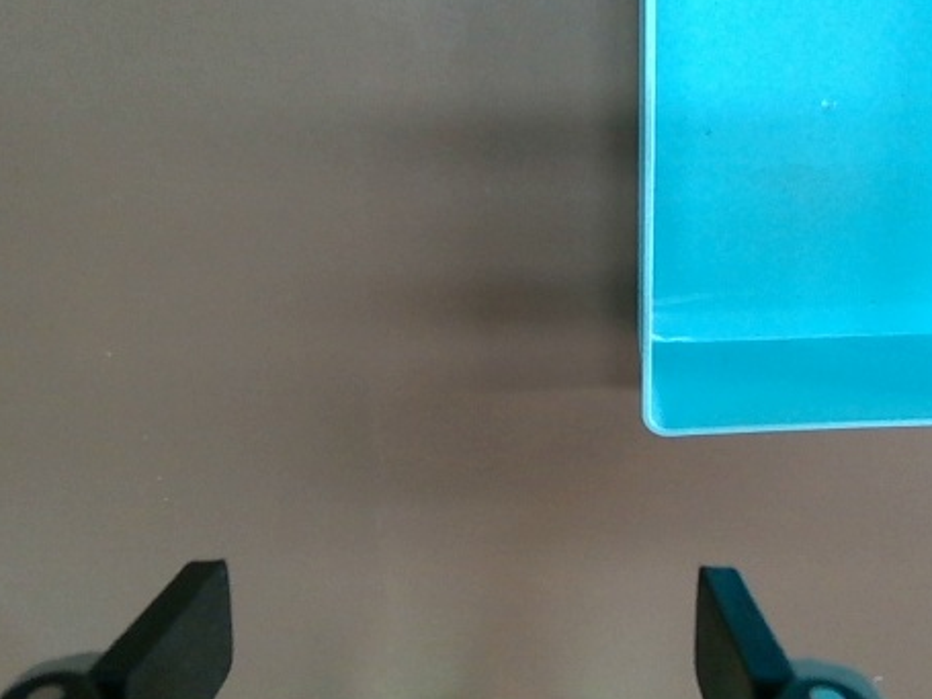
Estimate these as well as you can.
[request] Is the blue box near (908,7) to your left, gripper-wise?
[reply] no
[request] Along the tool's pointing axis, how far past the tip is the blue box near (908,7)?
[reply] 30.3cm
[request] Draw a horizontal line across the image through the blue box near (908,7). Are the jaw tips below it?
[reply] yes
